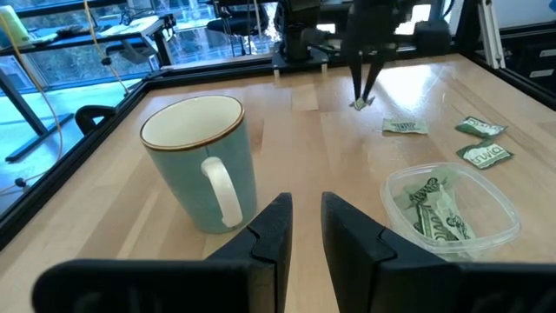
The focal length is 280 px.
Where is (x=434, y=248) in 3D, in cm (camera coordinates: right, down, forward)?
(10.7, 6.1, 19.3)

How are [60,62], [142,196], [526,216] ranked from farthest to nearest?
[60,62]
[142,196]
[526,216]

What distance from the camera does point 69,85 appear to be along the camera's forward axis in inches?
137.23

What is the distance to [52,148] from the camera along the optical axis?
2456 mm

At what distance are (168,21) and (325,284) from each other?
2315 millimetres

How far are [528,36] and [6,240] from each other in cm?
95.0

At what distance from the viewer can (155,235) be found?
306mm

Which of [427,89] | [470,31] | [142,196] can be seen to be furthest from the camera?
[470,31]

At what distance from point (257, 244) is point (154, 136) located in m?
0.211

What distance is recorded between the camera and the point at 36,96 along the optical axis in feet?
11.004

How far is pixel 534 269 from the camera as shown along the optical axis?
3.3cm

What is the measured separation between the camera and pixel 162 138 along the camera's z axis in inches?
9.64

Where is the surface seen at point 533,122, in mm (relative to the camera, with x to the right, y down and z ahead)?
(348, -51, 383)

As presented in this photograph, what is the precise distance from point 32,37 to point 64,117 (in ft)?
4.003

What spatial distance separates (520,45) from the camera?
0.599 metres

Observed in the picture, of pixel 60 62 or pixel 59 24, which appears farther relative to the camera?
pixel 60 62

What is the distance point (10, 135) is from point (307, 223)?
3576 mm

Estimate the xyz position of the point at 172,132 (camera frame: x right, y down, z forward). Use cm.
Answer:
(-9.9, -2.4, 25.7)

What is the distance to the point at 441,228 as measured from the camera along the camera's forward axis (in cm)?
23.9

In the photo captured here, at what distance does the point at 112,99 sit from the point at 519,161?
3.590 metres

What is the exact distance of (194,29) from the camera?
2996mm

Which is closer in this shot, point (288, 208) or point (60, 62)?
point (288, 208)

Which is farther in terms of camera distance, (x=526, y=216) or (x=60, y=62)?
(x=60, y=62)
